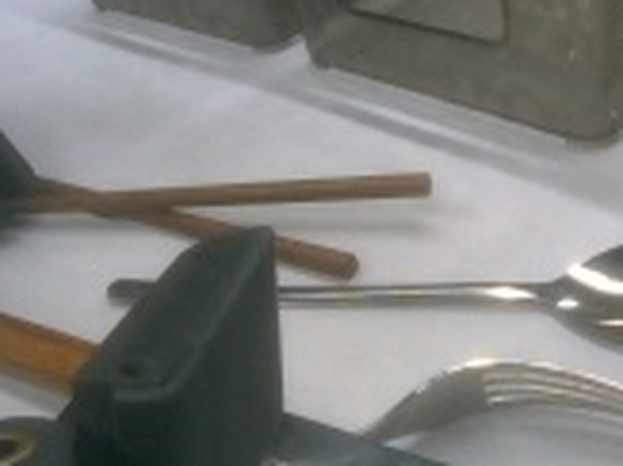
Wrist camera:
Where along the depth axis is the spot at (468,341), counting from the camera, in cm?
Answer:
around 21.7 centimetres
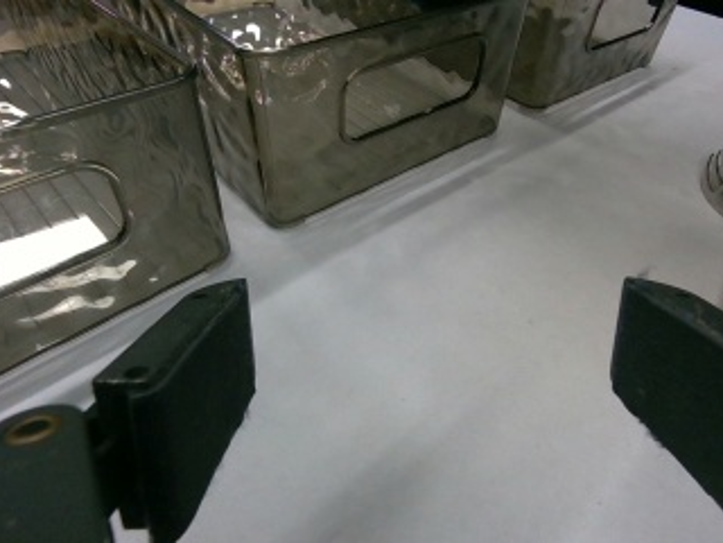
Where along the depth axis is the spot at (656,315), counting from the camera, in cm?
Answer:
around 7.8 centimetres
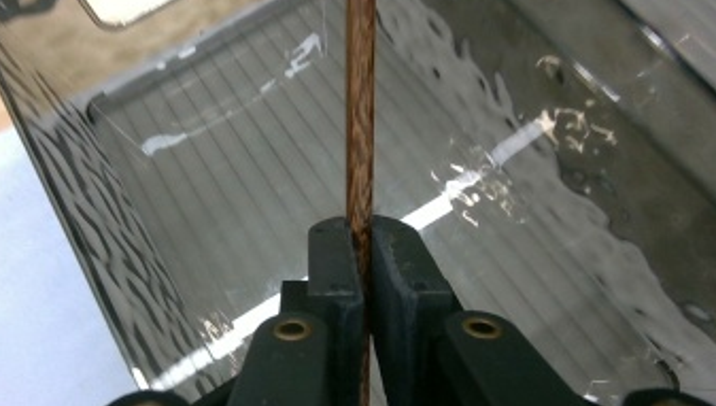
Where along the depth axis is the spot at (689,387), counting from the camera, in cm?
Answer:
around 18.2 centimetres
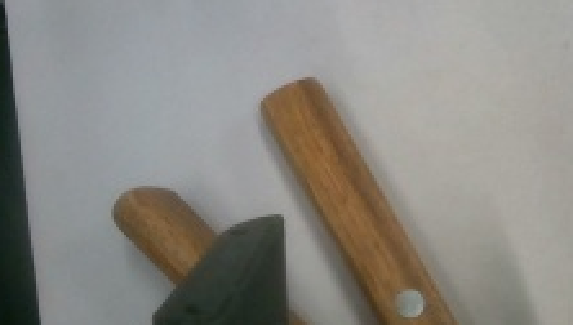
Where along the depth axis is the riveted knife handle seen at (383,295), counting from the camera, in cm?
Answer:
around 11.4 centimetres
